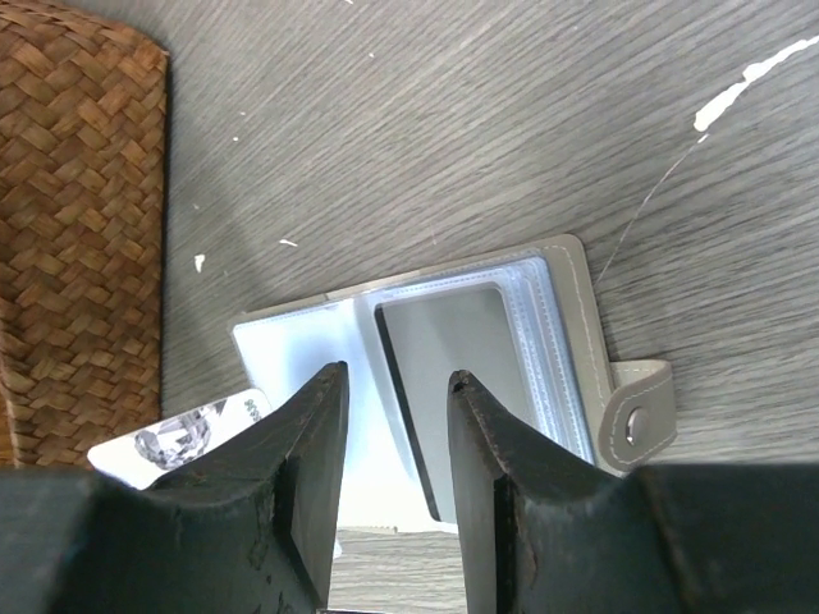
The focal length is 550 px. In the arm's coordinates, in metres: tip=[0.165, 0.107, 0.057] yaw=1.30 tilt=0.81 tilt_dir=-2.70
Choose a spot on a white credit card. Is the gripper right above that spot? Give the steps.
White credit card: at (163, 447)
Where the gripper would land: (471, 337)
Error right in the image ≈ -0.068 m
Error up in the image ≈ -0.028 m
Image right, in the arm's axes = (cos(yaw), sin(yaw)) = (cos(1.30), sin(1.30)) = (0.267, 0.964)
Image up, in the arm's axes = (-sin(yaw), cos(yaw)) = (-0.964, 0.267)
Move = error right × image right + error up × image up = -0.068 × (0.267, 0.964) + (-0.028) × (-0.964, 0.267) = (0.009, -0.073) m
Goal = tip + move = (0.165, 0.107) + (0.009, -0.073) = (0.174, 0.034) m
Distance to move = √(0.009² + (-0.073)²) = 0.074 m
Lined up (within 0.02 m)? 0.074 ≥ 0.02, so no
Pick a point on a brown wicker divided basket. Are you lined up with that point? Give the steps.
Brown wicker divided basket: at (19, 83)
Where the gripper would land: (471, 337)
Error right in the image ≈ -0.158 m
Error up in the image ≈ 0.084 m
Image right, in the arm's axes = (cos(yaw), sin(yaw)) = (cos(1.30), sin(1.30)) = (0.267, 0.964)
Image up, in the arm's axes = (-sin(yaw), cos(yaw)) = (-0.964, 0.267)
Move = error right × image right + error up × image up = -0.158 × (0.267, 0.964) + 0.084 × (-0.964, 0.267) = (-0.123, -0.130) m
Goal = tip + move = (0.165, 0.107) + (-0.123, -0.130) = (0.042, -0.023) m
Distance to move = √((-0.123)² + (-0.130)²) = 0.179 m
Lined up (within 0.02 m)? 0.179 ≥ 0.02, so no
